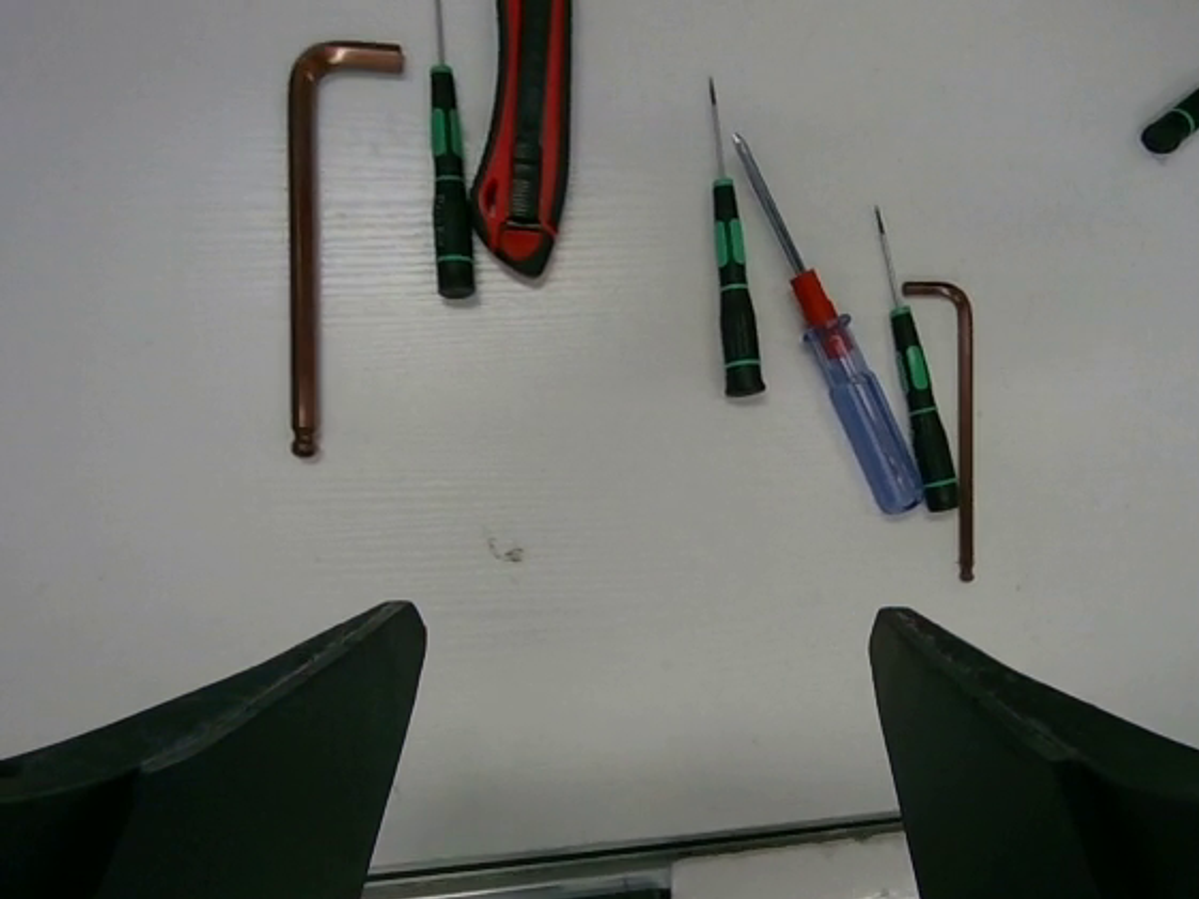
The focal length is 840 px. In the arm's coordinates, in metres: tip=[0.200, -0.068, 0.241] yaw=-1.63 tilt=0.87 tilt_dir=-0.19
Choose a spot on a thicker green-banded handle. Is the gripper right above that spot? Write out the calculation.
Thicker green-banded handle: at (928, 432)
Going straight down, the gripper lands at: (587, 552)
Gap right in the image ~ 0.159 m
Gap up in the image ~ 0.057 m
Image right, in the arm's axes = (cos(yaw), sin(yaw)) = (cos(-1.63), sin(-1.63)) = (-0.059, -0.998)
Image up, in the arm's axes = (-sin(yaw), cos(yaw)) = (0.998, -0.059)
Move = gap right * image right + gap up * image up = 0.159 * (-0.059, -0.998) + 0.057 * (0.998, -0.059) = (0.048, -0.162) m
New position = tip + move = (0.200, -0.068) + (0.048, -0.162) = (0.248, -0.230) m
Length of the move = sqrt(0.048**2 + (-0.162)**2) = 0.169 m
Lined up (within 0.02 m)? 0.169 >= 0.02, so no
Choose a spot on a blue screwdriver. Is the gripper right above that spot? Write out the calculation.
Blue screwdriver: at (858, 396)
Going straight down, the gripper lands at: (587, 552)
Gap right in the image ~ 0.123 m
Gap up in the image ~ 0.072 m
Image right, in the arm's axes = (cos(yaw), sin(yaw)) = (cos(-1.63), sin(-1.63)) = (-0.059, -0.998)
Image up, in the arm's axes = (-sin(yaw), cos(yaw)) = (0.998, -0.059)
Move = gap right * image right + gap up * image up = 0.123 * (-0.059, -0.998) + 0.072 * (0.998, -0.059) = (0.065, -0.127) m
New position = tip + move = (0.200, -0.068) + (0.065, -0.127) = (0.265, -0.195) m
Length of the move = sqrt(0.065**2 + (-0.127)**2) = 0.143 m
Lined up (within 0.02 m)? 0.143 >= 0.02, so no
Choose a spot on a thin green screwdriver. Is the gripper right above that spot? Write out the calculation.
Thin green screwdriver: at (449, 150)
Going straight down, the gripper lands at: (587, 552)
Gap right in the image ~ -0.059 m
Gap up in the image ~ 0.173 m
Image right, in the arm's axes = (cos(yaw), sin(yaw)) = (cos(-1.63), sin(-1.63)) = (-0.059, -0.998)
Image up, in the arm's axes = (-sin(yaw), cos(yaw)) = (0.998, -0.059)
Move = gap right * image right + gap up * image up = -0.059 * (-0.059, -0.998) + 0.173 * (0.998, -0.059) = (0.176, 0.049) m
New position = tip + move = (0.200, -0.068) + (0.176, 0.049) = (0.376, -0.019) m
Length of the move = sqrt(0.176**2 + 0.049**2) = 0.183 m
Lined up (within 0.02 m)? 0.183 >= 0.02, so no
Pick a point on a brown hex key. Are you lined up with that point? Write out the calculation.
Brown hex key: at (325, 58)
Going straight down, the gripper lands at: (587, 552)
Gap right in the image ~ -0.112 m
Gap up in the image ~ 0.211 m
Image right, in the arm's axes = (cos(yaw), sin(yaw)) = (cos(-1.63), sin(-1.63)) = (-0.059, -0.998)
Image up, in the arm's axes = (-sin(yaw), cos(yaw)) = (0.998, -0.059)
Move = gap right * image right + gap up * image up = -0.112 * (-0.059, -0.998) + 0.211 * (0.998, -0.059) = (0.217, 0.099) m
New position = tip + move = (0.200, -0.068) + (0.217, 0.099) = (0.417, 0.031) m
Length of the move = sqrt(0.217**2 + 0.099**2) = 0.239 m
Lined up (within 0.02 m)? 0.239 >= 0.02, so no
